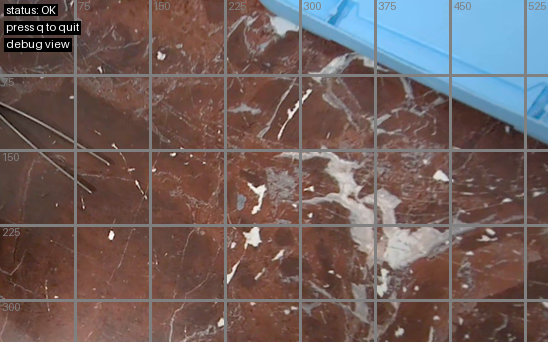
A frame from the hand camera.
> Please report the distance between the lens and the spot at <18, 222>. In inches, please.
approx. 9.5 in
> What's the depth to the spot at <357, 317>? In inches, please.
approx. 8.8 in
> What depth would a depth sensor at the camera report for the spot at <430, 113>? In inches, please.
approx. 10.3 in
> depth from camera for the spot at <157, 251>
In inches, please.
approx. 9.3 in
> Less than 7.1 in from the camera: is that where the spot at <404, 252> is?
no
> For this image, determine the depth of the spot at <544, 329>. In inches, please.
approx. 8.8 in
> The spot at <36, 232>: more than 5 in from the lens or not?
yes
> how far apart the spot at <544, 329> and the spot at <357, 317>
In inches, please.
approx. 2.9 in
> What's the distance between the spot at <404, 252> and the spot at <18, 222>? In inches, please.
approx. 8.8 in
